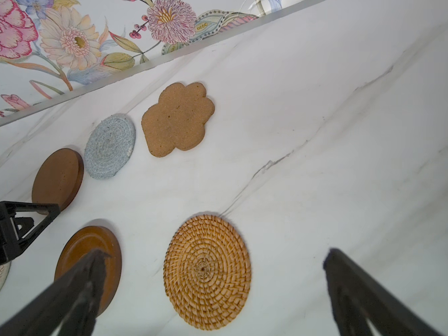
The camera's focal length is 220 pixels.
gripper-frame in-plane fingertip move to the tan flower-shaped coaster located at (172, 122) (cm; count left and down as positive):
7, 5
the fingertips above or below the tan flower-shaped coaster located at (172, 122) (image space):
below
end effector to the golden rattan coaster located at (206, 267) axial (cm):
11
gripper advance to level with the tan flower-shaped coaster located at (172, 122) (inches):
10
